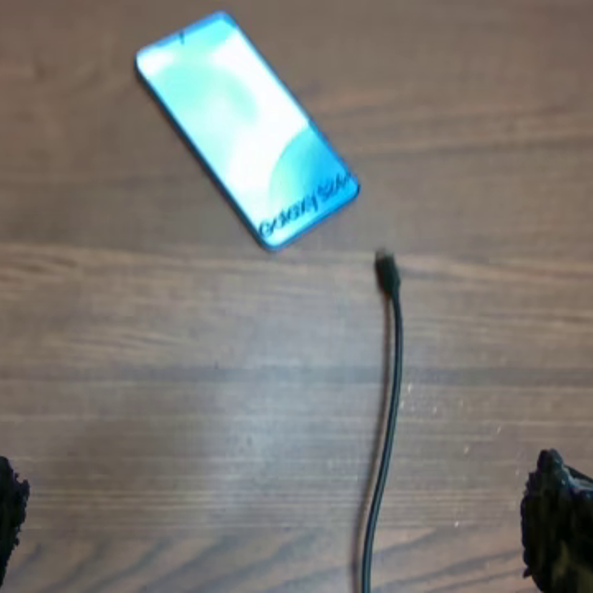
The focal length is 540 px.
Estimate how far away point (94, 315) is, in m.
0.308
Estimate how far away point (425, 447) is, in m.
0.314
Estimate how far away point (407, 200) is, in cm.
35.4
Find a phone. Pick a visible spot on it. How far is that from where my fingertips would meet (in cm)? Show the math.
Where the fingertips would meet: pixel (274, 486), depth ≈ 9.5 cm
Phone: pixel (287, 180), depth ≈ 33.6 cm
Forward = object depth − fingertip depth = 33.6 − 9.5 = 24.1 cm
Right of the fingertips ≈ 0.6 cm
Down from the fingertips ≈ -10.7 cm
Distance = √(forward² + right² + down²) = √(24.1² + 0.6² + (-10.7)²) = 26.4 cm
